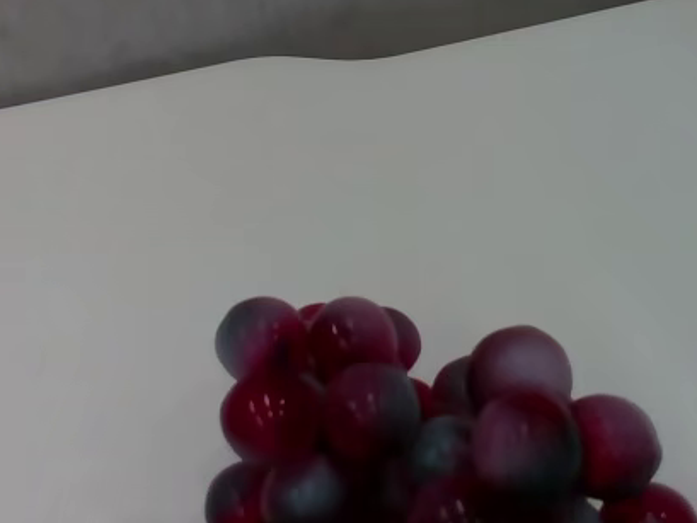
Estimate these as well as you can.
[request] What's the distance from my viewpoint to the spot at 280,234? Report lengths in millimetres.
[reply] Depth: 333 millimetres.
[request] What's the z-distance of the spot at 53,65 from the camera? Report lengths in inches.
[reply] It's 16.4 inches away.
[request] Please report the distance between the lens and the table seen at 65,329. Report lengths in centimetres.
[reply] Close to 30.8 centimetres.
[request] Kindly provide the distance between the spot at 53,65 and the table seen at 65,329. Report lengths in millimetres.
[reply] About 150 millimetres apart.
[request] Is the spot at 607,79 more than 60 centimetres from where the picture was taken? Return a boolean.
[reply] False
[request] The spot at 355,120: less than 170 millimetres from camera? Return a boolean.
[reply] False
